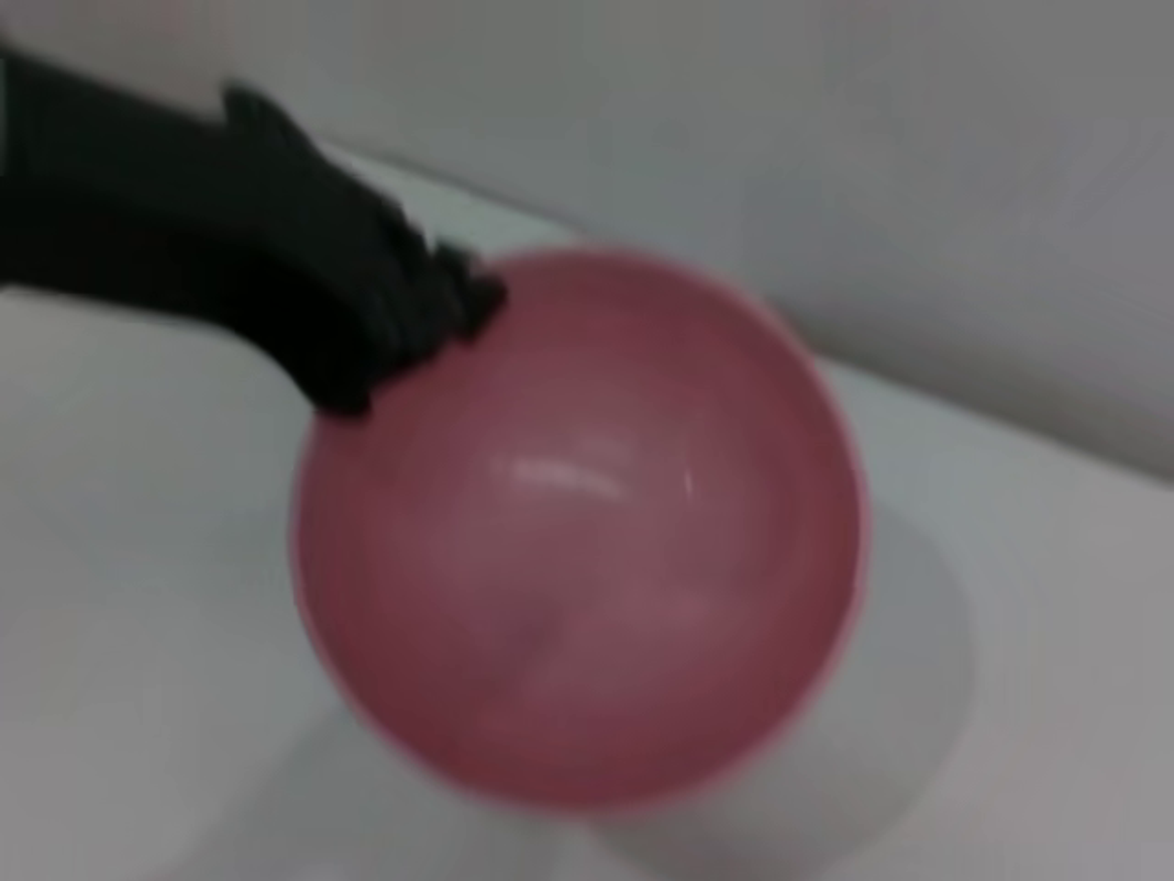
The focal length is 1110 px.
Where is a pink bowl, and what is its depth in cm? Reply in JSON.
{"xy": [580, 549], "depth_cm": 32.7}
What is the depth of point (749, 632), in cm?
30.7
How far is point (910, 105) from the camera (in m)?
0.395
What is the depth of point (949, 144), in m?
0.395
